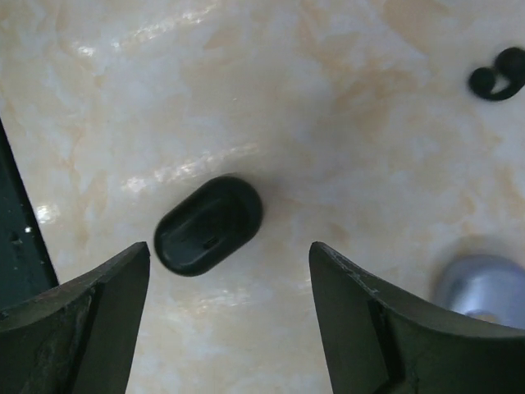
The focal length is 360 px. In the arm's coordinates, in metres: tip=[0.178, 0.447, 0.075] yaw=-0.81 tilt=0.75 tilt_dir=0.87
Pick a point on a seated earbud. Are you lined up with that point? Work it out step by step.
Seated earbud: pixel (513, 63)
Spot straight below the gripper: (238, 229)
Gap right in the image ≈ 0.134 m
Gap up in the image ≈ 0.084 m
Image right, in the arm's axes = (cos(yaw), sin(yaw)) = (cos(-0.81), sin(-0.81)) = (0.689, -0.724)
Image up, in the arm's axes = (-sin(yaw), cos(yaw)) = (0.724, 0.689)
Move = gap right × image right + gap up × image up = 0.134 × (0.689, -0.724) + 0.084 × (0.724, 0.689) = (0.153, -0.039) m
Target = tip + move = (0.178, 0.447) + (0.153, -0.039) = (0.331, 0.408) m
Distance to move = √(0.153² + (-0.039)²) = 0.158 m
Lined up (within 0.02 m)? 0.158 ≥ 0.02, so no
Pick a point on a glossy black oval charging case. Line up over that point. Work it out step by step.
Glossy black oval charging case: pixel (211, 225)
Spot straight below the gripper: (238, 229)
Gap right in the image ≈ -0.015 m
Gap up in the image ≈ 0.002 m
Image right, in the arm's axes = (cos(yaw), sin(yaw)) = (cos(-0.81), sin(-0.81)) = (0.689, -0.724)
Image up, in the arm's axes = (-sin(yaw), cos(yaw)) = (0.724, 0.689)
Move = gap right × image right + gap up × image up = -0.015 × (0.689, -0.724) + 0.002 × (0.724, 0.689) = (-0.009, 0.012) m
Target = tip + move = (0.178, 0.447) + (-0.009, 0.012) = (0.169, 0.459) m
Distance to move = √((-0.009)² + 0.012²) = 0.015 m
Already lined up (within 0.02 m)? 0.015 < 0.02, so yes
